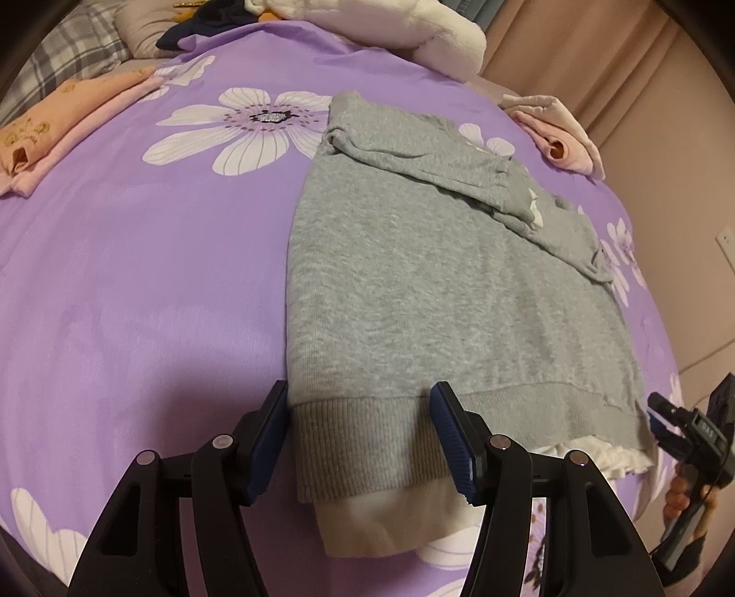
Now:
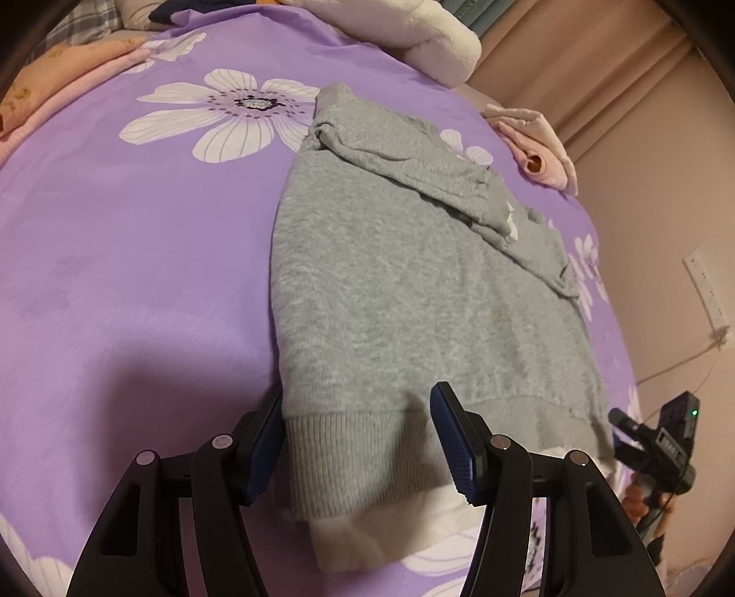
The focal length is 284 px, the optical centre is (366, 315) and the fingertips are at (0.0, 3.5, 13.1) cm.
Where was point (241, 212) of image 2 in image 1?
[259, 219]
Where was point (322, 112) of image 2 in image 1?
[334, 119]
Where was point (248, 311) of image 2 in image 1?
[263, 310]
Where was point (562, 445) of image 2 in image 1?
[594, 434]
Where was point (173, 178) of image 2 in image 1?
[195, 193]
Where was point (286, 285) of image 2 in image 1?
[297, 282]
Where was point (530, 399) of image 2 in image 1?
[559, 386]
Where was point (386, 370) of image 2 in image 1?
[401, 356]
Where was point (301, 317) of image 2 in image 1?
[307, 312]
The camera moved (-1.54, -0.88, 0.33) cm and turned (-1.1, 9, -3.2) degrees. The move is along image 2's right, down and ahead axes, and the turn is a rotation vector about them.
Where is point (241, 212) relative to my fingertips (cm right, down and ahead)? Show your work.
Same point in image 1: (259, 219)
Lens distortion: too large to triangulate
Depth ≈ 14.4 cm
Right of the camera ≈ -7.2 cm
Down from the camera ≈ -5.9 cm
Offset = (right, down, depth) - fingertips = (-7.2, -5.9, 14.4) - (0.0, 3.5, 13.1) = (-7.2, -9.4, 1.3) cm
Between the fingers? no
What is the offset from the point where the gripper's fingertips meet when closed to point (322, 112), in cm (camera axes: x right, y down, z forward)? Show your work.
Same point in image 1: (334, 119)
Lens distortion: too large to triangulate
Depth ≈ 23.2 cm
Right of the camera ≈ -4.5 cm
Down from the camera ≈ -20.5 cm
Offset = (right, down, depth) - fingertips = (-4.5, -20.5, 23.2) - (0.0, 3.5, 13.1) = (-4.5, -24.0, 10.1) cm
Between the fingers? no
